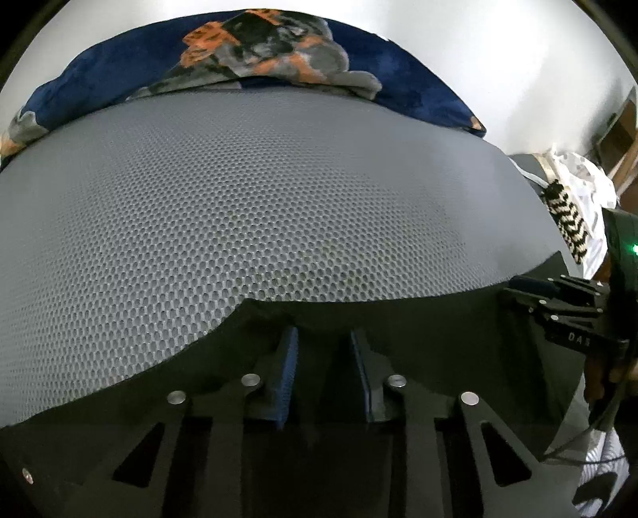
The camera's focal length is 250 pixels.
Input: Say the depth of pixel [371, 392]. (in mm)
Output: 73 mm
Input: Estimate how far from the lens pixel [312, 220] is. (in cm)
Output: 17.4 cm
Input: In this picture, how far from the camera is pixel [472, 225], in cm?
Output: 23.5 cm
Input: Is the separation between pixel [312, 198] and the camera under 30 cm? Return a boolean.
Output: true
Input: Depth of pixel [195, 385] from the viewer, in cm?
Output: 9.7 cm
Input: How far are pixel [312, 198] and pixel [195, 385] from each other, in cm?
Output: 15.0 cm
